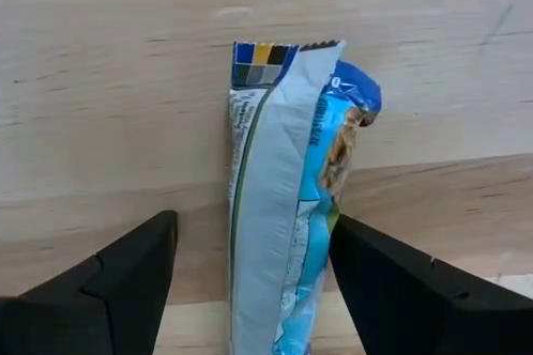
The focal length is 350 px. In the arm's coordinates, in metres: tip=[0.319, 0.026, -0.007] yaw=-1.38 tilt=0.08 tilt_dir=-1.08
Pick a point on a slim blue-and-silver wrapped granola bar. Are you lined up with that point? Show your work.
Slim blue-and-silver wrapped granola bar: at (289, 201)
Spot straight below the gripper: (259, 231)
Error right in the image: about 0.000 m
Error up in the image: about 0.023 m
Image right, in the arm's axes = (cos(yaw), sin(yaw)) = (cos(-1.38), sin(-1.38)) = (0.190, -0.982)
Image up, in the arm's axes = (-sin(yaw), cos(yaw)) = (0.982, 0.190)
Move = error right * image right + error up * image up = 0.000 * (0.190, -0.982) + 0.023 * (0.982, 0.190) = (0.023, 0.004) m
Target = tip + move = (0.319, 0.026) + (0.023, 0.004) = (0.342, 0.030) m
Distance to move = sqrt(0.023^2 + 0.004^2) = 0.023 m
Lined up (within 0.02 m)? 0.023 >= 0.02, so no
